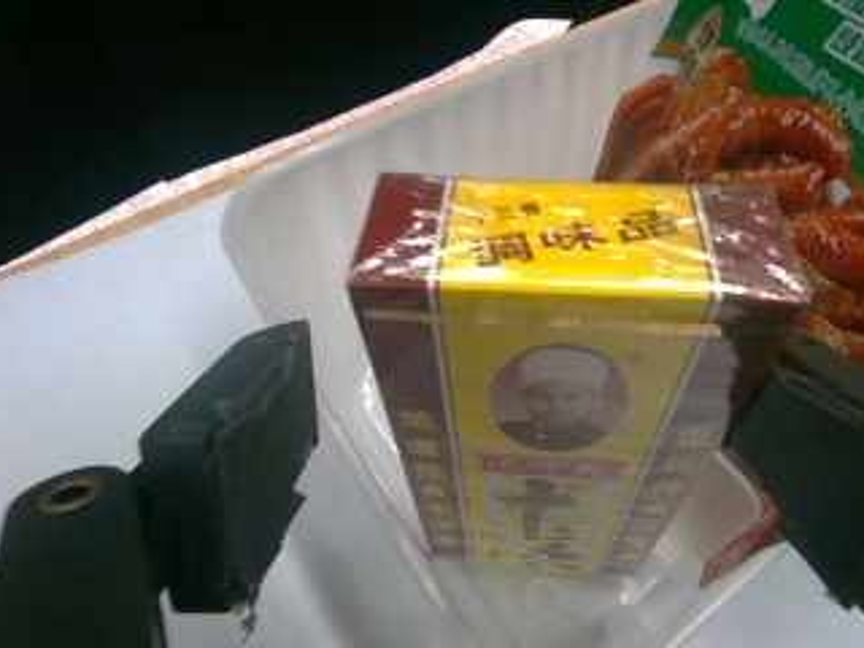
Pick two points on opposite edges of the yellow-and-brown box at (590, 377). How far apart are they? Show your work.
Real size ≈ 5.4 cm
Edge pixels: (373, 369), (750, 383)
Size in the image = sqrt((750 - 373)^2 + (383 - 369)^2) = 377 px
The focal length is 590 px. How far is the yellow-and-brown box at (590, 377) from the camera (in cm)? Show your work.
Distance = focal length * real size / size in the image = 590 * 5.4 / 377 = 8.5 cm
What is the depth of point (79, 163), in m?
0.976
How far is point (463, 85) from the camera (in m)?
0.182
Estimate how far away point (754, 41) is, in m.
0.154
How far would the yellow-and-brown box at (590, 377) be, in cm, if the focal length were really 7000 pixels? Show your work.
Distance = focal length * real size / size in the image = 7000 * 5.4 / 377 = 100.3 cm
